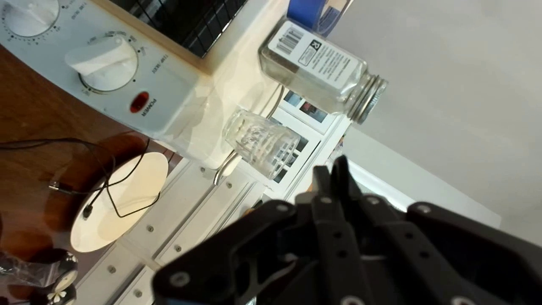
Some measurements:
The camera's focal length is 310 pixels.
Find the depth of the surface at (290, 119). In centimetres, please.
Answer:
209 cm
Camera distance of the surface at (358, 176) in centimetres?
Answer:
240 cm
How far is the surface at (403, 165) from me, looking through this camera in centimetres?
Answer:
249 cm
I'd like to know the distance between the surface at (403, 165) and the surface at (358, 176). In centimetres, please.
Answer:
41 cm
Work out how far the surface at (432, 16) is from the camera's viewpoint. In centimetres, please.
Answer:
163 cm
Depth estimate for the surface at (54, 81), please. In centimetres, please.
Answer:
22 cm
